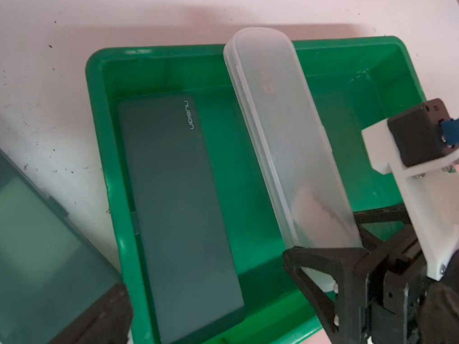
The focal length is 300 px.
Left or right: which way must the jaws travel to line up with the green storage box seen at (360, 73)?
Right, judging by the image.
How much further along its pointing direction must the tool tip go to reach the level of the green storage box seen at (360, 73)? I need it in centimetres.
Approx. 36.2 cm.
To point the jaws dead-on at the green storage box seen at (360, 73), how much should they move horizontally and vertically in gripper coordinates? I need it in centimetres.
Shift 12.3 cm right and 4.1 cm down.
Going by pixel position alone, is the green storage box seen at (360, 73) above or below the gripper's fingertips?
In the image, the green storage box seen at (360, 73) is above the gripper's fingertips.
